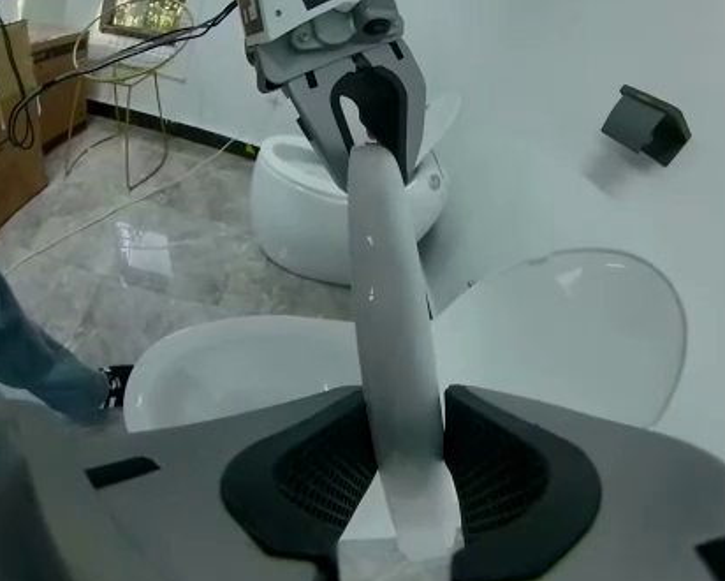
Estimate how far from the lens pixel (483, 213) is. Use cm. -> Its depth is about 91.2 centimetres.
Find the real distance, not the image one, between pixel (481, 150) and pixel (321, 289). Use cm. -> I get 92.0 centimetres.
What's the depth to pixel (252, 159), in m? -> It's about 1.450 metres away.
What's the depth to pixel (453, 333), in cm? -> It's about 47.7 centimetres away.
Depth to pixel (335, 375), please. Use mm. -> Around 527 millimetres.
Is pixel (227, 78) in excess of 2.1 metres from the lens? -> no
